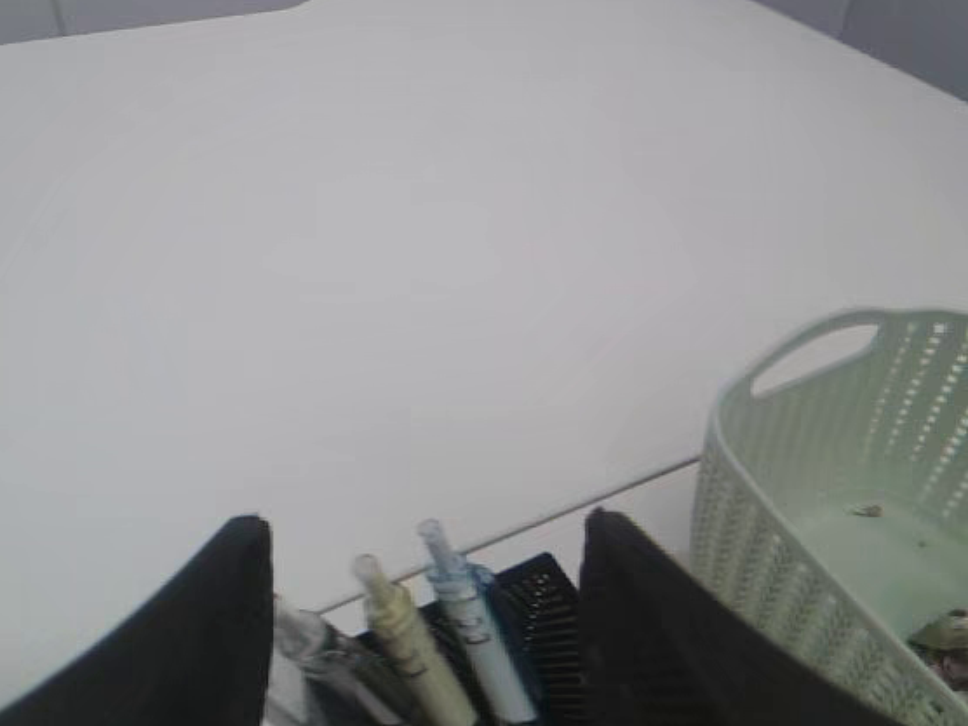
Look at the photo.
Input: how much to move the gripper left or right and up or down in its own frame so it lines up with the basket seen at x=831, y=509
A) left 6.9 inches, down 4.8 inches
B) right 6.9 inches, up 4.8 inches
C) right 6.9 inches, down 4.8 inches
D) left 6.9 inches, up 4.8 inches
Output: C
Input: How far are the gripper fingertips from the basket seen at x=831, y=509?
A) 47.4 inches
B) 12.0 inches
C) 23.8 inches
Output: B
